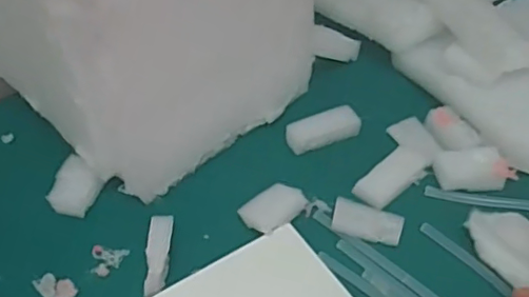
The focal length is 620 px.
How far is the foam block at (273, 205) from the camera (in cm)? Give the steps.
Endpoints: (247, 227), (300, 190)
Real size ≈ 5.1 cm
Size in the image = √((300 - 247)² + (227 - 190)²) = 65 px
Distance from the camera = focal length × real size / size in the image = 620 × 5.1 / 65 = 48.6 cm
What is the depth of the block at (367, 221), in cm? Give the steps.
Endpoints: (332, 212), (401, 234)
Real size ≈ 5.7 cm
Size in the image = √((401 - 332)² + (234 - 212)²) = 72 px
Distance from the camera = focal length × real size / size in the image = 620 × 5.7 / 72 = 49.1 cm
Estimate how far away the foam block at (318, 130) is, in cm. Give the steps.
Endpoints: (286, 142), (359, 117)
Real size ≈ 6.8 cm
Size in the image = √((359 - 286)² + (142 - 117)²) = 77 px
Distance from the camera = focal length × real size / size in the image = 620 × 6.8 / 77 = 54.8 cm
